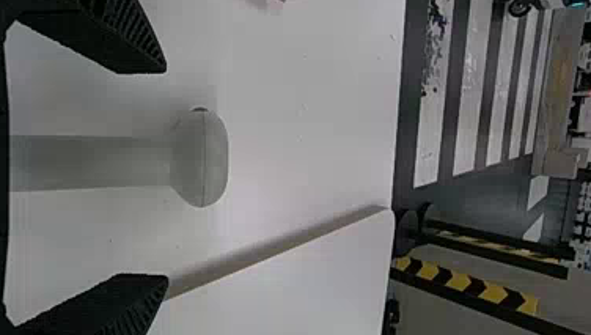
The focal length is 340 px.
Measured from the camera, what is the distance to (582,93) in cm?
708.6

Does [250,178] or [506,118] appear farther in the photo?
[506,118]

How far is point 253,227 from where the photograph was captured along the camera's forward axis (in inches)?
13.52

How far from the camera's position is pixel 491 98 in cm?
337.7

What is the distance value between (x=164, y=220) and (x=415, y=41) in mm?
2175

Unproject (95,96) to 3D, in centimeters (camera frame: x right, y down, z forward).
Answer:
(-13.4, -4.7, 22.7)

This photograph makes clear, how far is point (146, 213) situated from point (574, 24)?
7914mm

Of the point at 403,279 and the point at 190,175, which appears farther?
the point at 403,279

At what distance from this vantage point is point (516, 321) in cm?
114.9

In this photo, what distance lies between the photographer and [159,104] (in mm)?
259

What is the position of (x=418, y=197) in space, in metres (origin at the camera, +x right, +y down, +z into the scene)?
(0.880, 0.214, 2.436)

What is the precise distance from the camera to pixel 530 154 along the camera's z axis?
5.15 m

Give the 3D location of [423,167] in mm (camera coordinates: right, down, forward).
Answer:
(908, 1, 2425)

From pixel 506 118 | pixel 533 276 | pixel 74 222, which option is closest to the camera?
pixel 74 222

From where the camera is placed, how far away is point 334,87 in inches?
16.04

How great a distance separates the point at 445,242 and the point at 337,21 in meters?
1.99

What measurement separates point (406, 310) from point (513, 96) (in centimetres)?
305.0

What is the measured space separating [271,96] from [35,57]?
0.621ft

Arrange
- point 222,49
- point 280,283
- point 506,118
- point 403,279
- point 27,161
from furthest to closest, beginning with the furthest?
point 506,118 → point 403,279 → point 280,283 → point 222,49 → point 27,161

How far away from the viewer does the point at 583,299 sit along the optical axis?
1.83m

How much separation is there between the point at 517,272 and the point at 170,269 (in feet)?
7.73

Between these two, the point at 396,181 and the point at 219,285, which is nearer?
the point at 219,285

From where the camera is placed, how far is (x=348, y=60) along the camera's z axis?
0.42 meters
